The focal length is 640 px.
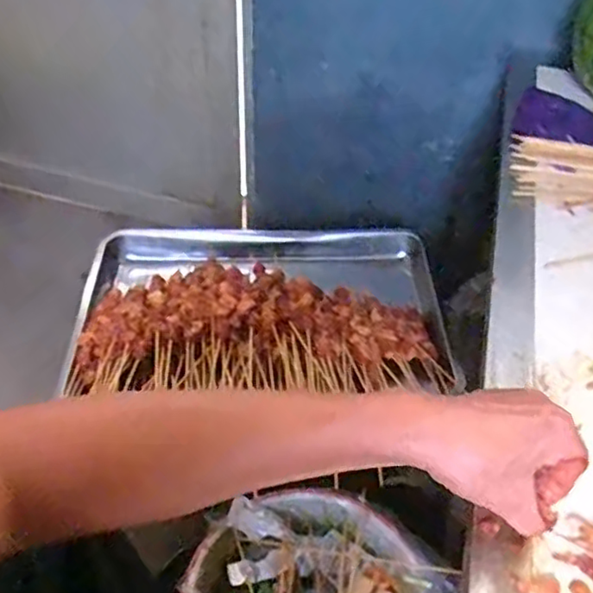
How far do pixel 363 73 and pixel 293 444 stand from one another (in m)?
0.877

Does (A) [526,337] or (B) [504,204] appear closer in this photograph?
(A) [526,337]

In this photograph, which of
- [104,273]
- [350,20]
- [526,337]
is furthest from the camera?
[350,20]

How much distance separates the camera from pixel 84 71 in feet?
4.630

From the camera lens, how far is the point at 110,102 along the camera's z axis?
56.19 inches

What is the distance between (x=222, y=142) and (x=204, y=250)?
581 mm

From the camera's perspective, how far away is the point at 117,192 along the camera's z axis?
1.502 m

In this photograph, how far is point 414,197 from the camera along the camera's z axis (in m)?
1.123

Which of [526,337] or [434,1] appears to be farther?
[434,1]

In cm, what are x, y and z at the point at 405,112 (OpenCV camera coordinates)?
(18.2, -30.5, 108.3)

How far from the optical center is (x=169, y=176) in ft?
4.863

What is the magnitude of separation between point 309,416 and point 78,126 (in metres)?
1.284

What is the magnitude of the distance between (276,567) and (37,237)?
90.2 cm

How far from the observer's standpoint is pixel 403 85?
1.068 metres

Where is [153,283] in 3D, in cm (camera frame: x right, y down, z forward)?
(-18.0, -1.5, 80.3)

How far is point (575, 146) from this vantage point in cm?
73.6

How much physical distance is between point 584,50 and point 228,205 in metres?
0.859

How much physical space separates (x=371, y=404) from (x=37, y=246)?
1.101m

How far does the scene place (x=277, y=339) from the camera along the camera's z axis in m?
0.746

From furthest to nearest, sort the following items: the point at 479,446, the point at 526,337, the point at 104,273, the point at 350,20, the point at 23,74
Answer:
the point at 23,74, the point at 350,20, the point at 104,273, the point at 526,337, the point at 479,446

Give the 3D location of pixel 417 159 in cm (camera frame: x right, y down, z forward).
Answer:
(20.6, -23.3, 110.3)

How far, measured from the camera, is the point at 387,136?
111.0 centimetres

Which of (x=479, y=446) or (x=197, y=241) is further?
(x=197, y=241)
